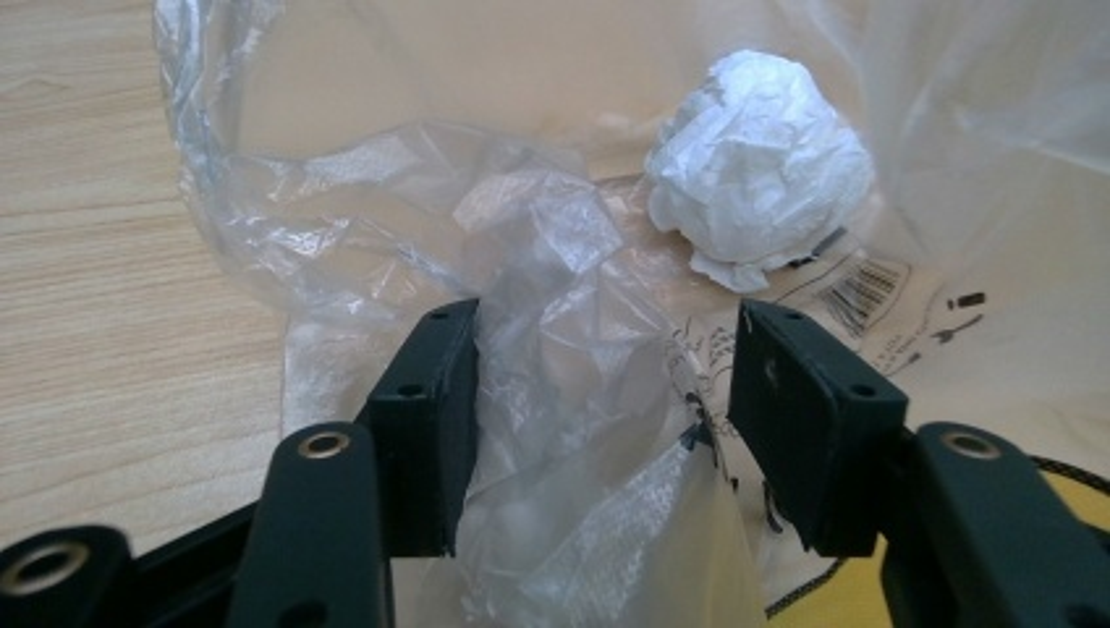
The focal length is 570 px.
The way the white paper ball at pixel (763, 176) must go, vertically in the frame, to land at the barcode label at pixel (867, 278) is down.
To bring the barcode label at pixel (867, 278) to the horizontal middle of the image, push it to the left.
